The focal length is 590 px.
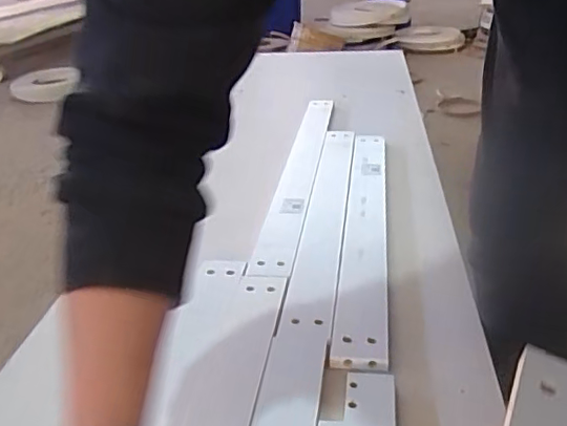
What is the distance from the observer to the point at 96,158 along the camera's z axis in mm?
378

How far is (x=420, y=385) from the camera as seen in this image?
66.7 centimetres

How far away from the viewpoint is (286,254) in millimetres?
923

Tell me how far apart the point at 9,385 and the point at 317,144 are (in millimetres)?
869

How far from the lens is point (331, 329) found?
747 millimetres

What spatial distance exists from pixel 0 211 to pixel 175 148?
5.508ft

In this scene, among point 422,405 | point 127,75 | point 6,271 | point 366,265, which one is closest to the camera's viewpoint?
point 127,75

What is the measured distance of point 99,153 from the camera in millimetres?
377

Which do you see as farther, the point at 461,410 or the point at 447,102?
the point at 447,102

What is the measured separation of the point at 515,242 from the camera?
0.590m

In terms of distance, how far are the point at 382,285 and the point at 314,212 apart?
0.251 meters

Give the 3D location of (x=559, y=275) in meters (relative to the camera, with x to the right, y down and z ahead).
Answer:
(0.274, 0.062, 0.581)

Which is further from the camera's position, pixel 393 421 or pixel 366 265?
pixel 366 265

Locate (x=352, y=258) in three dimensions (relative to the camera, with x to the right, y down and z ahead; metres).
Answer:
(0.105, 0.069, 0.895)

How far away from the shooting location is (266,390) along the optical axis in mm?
661

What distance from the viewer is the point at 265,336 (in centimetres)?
74.4

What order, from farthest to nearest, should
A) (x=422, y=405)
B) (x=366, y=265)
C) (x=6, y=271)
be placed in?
(x=6, y=271) > (x=366, y=265) > (x=422, y=405)

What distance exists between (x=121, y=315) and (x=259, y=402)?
0.314 meters

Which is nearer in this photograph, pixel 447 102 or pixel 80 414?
pixel 80 414

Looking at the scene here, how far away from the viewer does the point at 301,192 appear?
1.125 meters

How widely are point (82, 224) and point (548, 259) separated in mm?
444

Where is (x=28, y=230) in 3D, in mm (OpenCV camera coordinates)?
(-737, 50, 1717)

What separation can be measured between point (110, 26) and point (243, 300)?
1.775 feet
